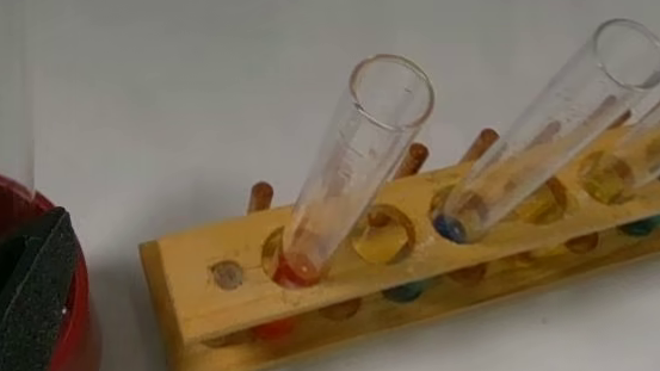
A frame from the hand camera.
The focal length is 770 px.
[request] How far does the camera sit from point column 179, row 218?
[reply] I'd estimate 34.0 centimeters.
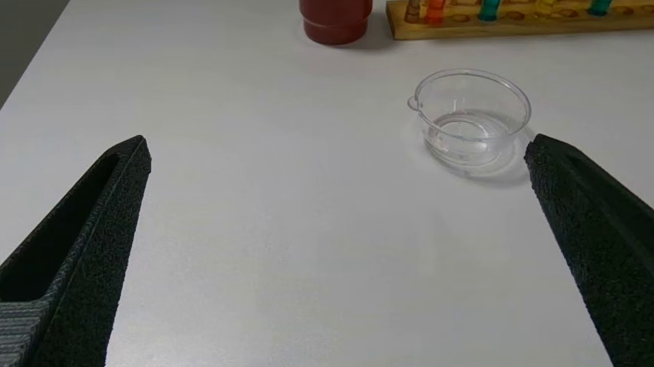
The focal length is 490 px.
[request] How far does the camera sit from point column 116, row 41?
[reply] I'd estimate 51.6 centimeters.
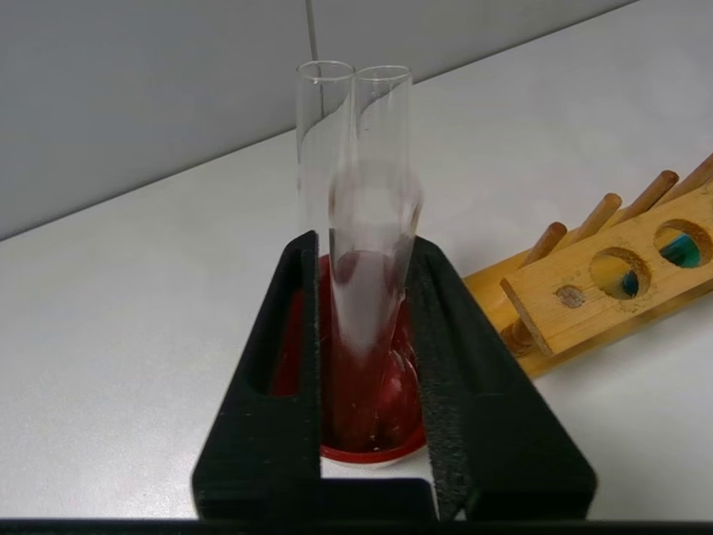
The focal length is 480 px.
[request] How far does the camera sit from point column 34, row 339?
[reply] I'd estimate 27.8 centimeters.
